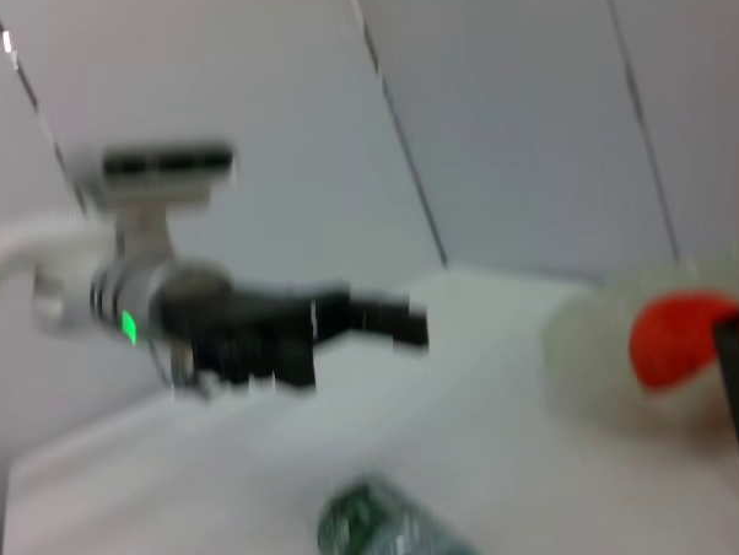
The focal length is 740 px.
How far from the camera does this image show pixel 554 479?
45.9 centimetres

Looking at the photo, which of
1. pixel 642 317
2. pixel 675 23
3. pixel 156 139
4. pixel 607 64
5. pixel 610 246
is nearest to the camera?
pixel 642 317

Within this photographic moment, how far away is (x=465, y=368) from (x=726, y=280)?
0.23 meters

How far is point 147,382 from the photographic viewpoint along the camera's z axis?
890 millimetres

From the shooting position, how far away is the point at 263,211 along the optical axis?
924mm

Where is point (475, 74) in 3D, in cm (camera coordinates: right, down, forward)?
(11.4, -21.8, 80.2)

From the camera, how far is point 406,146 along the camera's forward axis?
99.2 centimetres

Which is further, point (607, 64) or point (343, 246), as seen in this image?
point (343, 246)

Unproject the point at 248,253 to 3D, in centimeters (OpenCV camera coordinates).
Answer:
(-15.0, -3.0, 92.2)

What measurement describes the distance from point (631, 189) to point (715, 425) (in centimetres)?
28.5

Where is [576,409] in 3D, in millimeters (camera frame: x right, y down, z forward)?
(148, 95, 534)

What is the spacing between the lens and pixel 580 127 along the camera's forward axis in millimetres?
698

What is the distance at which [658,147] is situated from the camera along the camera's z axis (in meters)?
0.63

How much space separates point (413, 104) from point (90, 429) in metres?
0.55

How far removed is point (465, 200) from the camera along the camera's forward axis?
0.92 metres

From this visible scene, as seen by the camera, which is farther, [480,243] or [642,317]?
[480,243]

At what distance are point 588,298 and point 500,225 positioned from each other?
31.6cm

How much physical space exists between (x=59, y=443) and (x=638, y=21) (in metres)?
0.73

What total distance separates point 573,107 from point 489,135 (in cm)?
14.3

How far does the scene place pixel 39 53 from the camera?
806 mm

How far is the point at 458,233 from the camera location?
0.97 meters

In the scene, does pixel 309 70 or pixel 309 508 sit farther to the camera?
pixel 309 70

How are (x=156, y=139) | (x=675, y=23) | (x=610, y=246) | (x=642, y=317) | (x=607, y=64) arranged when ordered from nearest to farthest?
1. (x=642, y=317)
2. (x=675, y=23)
3. (x=607, y=64)
4. (x=610, y=246)
5. (x=156, y=139)
